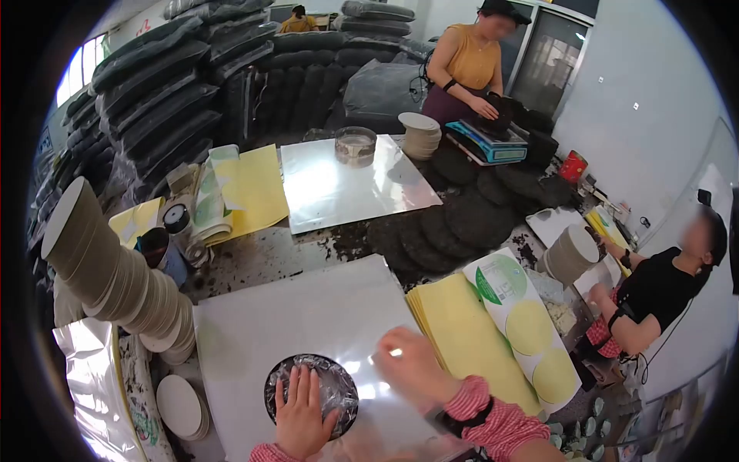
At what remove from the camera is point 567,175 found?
1.236 metres

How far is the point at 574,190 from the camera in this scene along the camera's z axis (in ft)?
4.001

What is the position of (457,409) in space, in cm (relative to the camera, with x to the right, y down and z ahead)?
(11.3, 27.1, 29.9)

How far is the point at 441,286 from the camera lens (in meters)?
0.577

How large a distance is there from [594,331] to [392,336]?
0.867 meters

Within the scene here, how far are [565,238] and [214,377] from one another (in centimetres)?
99.5

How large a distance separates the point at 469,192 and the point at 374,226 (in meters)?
0.382

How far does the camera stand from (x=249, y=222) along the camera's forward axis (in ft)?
2.036

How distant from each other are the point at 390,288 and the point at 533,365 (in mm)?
425

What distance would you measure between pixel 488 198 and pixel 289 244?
26.28 inches

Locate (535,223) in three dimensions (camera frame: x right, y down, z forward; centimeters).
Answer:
(63.4, -7.3, 86.9)

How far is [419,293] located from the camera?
54.3cm

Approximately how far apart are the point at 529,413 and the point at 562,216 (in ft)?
3.103

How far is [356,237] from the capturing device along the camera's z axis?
670 millimetres

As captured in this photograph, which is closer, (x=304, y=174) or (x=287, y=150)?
(x=304, y=174)

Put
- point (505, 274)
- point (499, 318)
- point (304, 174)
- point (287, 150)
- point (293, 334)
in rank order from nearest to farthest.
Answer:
point (293, 334) → point (499, 318) → point (505, 274) → point (304, 174) → point (287, 150)

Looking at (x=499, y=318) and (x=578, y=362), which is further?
(x=578, y=362)

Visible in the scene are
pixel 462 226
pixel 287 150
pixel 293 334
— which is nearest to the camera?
pixel 293 334

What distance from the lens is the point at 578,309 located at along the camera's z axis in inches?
24.27

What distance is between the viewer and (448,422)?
0.322 metres

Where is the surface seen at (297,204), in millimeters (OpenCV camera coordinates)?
(-272, -110, 679)

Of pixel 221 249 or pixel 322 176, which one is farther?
pixel 322 176

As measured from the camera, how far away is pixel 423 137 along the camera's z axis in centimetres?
88.3
